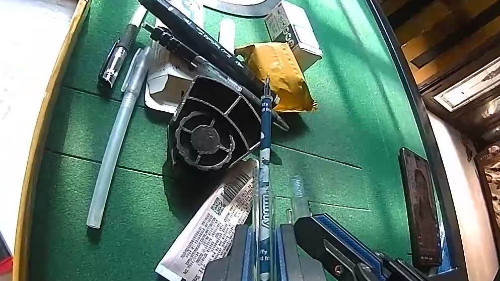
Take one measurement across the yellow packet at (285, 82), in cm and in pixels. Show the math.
Real span ~ 7.7 cm
Opposite edges: (258, 43), (304, 110)
Span in the image = sqrt((304 - 258)**2 + (110 - 43)**2) = 81 px
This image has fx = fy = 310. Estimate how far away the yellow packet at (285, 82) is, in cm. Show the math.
Distance from the camera = focal length * real span / span in the image = 310 * 7.7 / 81 = 29.5 cm
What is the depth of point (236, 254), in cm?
10.0
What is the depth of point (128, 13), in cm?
23.6
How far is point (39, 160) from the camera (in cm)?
13.0
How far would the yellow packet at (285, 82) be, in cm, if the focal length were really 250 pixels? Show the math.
Distance from the camera = focal length * real span / span in the image = 250 * 7.7 / 81 = 23.8 cm
